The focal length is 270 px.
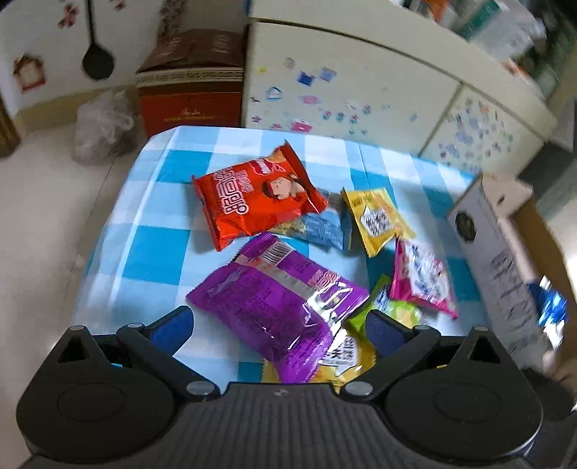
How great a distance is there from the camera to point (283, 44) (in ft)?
0.725

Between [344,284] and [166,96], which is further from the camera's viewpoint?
[166,96]

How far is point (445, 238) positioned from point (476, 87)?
0.703ft

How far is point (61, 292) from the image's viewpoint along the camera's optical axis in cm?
42.3

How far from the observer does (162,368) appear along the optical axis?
67 mm

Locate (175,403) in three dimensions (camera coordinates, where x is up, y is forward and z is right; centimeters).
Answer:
(-3.8, 5.4, -2.5)

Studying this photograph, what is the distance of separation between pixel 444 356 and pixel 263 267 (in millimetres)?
138

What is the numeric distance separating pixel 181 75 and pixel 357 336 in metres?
0.482

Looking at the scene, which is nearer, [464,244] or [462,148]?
[464,244]

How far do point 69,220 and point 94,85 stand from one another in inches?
18.83

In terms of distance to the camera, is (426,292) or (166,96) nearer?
(426,292)

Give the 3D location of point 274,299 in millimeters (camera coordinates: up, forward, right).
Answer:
(-33, 172, -4)

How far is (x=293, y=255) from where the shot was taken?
0.648ft

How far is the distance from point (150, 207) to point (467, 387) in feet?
0.878

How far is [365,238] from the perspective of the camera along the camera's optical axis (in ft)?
0.755

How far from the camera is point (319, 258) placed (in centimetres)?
23.5

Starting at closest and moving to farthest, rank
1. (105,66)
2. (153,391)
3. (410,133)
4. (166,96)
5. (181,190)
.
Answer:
1. (153,391)
2. (181,190)
3. (410,133)
4. (166,96)
5. (105,66)

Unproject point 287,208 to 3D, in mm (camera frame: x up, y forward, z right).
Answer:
(31, 214, 5)

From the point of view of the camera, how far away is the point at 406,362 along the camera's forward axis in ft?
0.232

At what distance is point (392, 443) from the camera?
39mm

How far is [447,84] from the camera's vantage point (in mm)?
241

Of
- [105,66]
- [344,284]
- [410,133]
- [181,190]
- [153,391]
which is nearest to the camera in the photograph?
[153,391]

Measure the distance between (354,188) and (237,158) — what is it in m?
0.136
